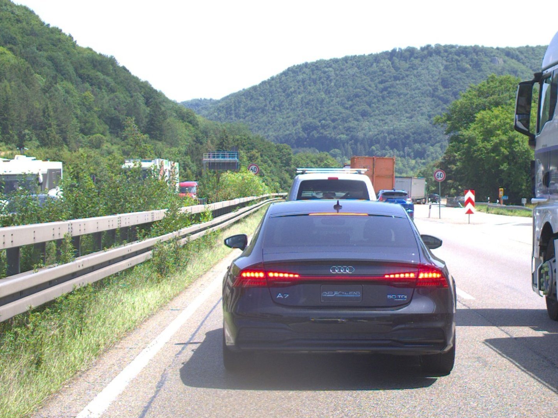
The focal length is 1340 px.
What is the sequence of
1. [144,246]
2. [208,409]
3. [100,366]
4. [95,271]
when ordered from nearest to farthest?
[208,409]
[100,366]
[95,271]
[144,246]

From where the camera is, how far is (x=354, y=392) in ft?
33.1

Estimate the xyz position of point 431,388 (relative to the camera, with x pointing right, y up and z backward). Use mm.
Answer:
(1177, -1378, -10260)

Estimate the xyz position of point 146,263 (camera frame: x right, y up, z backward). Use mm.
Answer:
(-1874, -768, -18979)

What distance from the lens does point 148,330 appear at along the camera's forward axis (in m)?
14.4

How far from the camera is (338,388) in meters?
10.2

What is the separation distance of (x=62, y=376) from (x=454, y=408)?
115 inches

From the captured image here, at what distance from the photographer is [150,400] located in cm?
981

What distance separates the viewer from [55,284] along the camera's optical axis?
1245 cm

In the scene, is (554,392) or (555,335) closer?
(554,392)

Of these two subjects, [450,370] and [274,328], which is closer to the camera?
[274,328]

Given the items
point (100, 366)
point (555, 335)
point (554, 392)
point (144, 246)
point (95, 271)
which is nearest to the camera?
point (554, 392)

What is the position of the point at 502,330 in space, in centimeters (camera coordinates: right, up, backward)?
(247, -133, -1471)

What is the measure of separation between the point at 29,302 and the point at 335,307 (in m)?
3.21

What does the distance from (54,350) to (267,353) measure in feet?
5.56

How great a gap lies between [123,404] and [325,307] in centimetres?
161

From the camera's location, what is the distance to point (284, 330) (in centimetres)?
959

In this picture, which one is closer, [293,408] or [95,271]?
[293,408]

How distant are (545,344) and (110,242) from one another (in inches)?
279

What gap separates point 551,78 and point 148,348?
631 centimetres

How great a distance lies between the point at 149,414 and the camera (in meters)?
9.15

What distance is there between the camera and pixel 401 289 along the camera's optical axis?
9.70m

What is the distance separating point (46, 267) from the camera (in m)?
13.9
